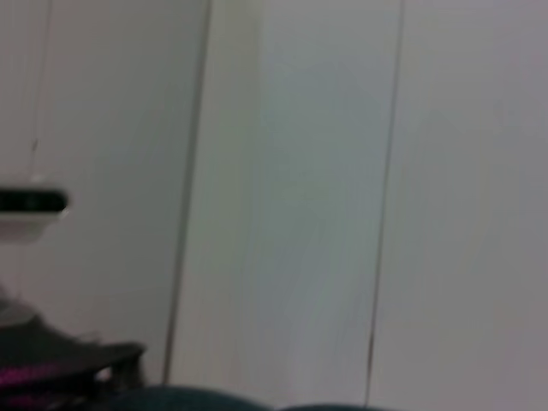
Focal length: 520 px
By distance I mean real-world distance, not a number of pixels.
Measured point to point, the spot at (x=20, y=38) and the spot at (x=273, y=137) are 583 mm apart.
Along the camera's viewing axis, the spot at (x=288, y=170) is 753 mm out.
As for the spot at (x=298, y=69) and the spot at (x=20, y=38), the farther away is the spot at (x=20, y=38).
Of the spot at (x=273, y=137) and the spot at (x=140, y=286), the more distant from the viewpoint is the spot at (x=140, y=286).
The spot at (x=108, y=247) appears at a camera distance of 1087 mm.
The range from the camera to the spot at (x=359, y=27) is 639 mm.
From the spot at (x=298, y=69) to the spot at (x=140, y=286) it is 609 mm.
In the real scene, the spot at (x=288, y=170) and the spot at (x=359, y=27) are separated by 219 mm, point to point.
